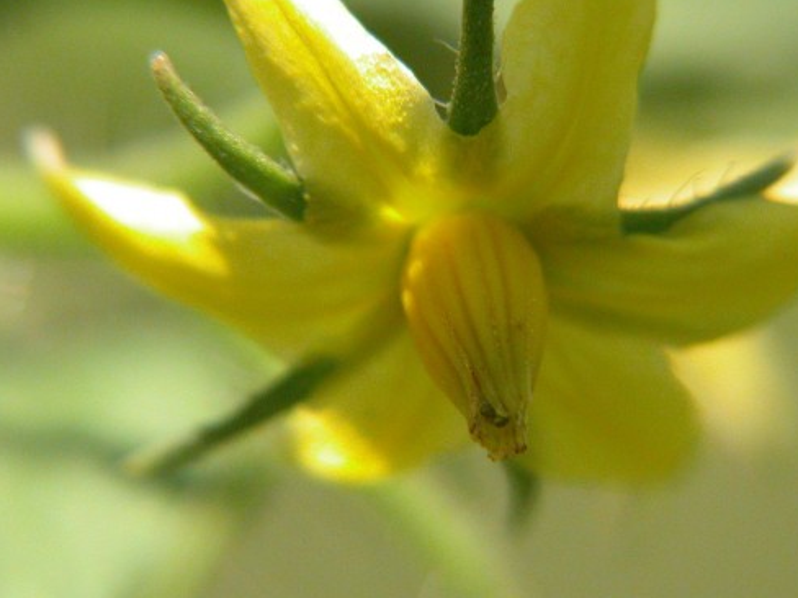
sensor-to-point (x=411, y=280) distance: 7 centimeters
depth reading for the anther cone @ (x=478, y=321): 6 centimeters
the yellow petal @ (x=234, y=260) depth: 6 centimeters
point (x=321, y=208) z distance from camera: 6 centimeters
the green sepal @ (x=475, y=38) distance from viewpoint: 6 centimeters
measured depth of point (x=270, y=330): 7 centimeters
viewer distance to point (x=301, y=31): 6 centimeters
